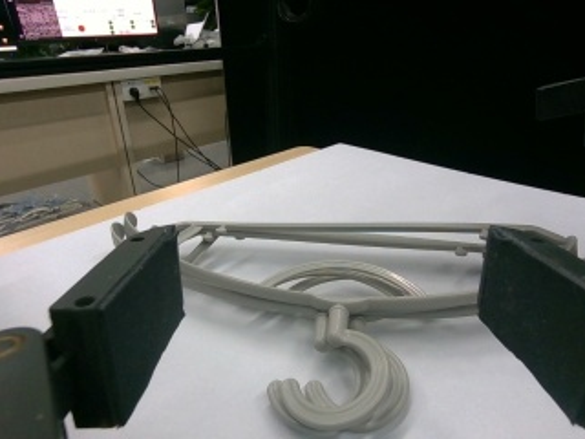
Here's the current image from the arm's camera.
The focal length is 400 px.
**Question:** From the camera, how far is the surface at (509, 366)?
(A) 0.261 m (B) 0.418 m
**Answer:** (A)

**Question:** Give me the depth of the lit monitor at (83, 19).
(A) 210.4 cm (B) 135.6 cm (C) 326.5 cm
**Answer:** (A)

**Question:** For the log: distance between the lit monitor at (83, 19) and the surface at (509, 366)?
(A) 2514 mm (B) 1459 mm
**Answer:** (A)

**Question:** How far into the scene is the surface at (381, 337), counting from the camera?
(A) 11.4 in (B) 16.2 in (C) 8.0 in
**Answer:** (A)

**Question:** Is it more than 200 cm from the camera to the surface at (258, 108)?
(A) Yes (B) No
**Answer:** (B)

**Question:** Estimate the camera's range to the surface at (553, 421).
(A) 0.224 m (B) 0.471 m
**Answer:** (A)

